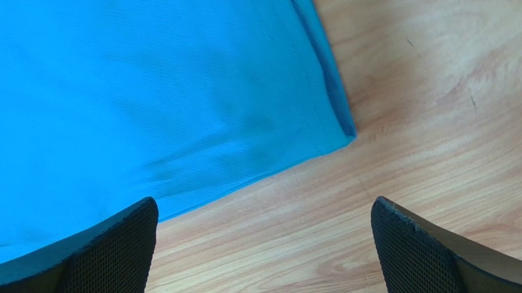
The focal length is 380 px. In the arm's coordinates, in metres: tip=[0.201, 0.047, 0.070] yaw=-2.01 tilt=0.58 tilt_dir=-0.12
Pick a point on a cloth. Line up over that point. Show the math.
Cloth: at (116, 75)
Going straight down, the gripper lands at: (289, 156)
Offset right in the picture ≈ -0.094 m
Offset up in the picture ≈ 0.041 m
Picture right, in the arm's axes = (cos(yaw), sin(yaw)) = (cos(-2.01), sin(-2.01)) = (-0.425, -0.905)
Picture up, in the arm's axes = (-sin(yaw), cos(yaw)) = (0.905, -0.425)
Move = offset right * picture right + offset up * picture up = -0.094 * (-0.425, -0.905) + 0.041 * (0.905, -0.425) = (0.077, 0.068) m
Goal = tip + move = (0.201, 0.047) + (0.077, 0.068) = (0.278, 0.115) m
Distance to move = sqrt(0.077^2 + 0.068^2) = 0.103 m
Lined up to begin with (within 0.02 m)? 0.103 >= 0.02, so no
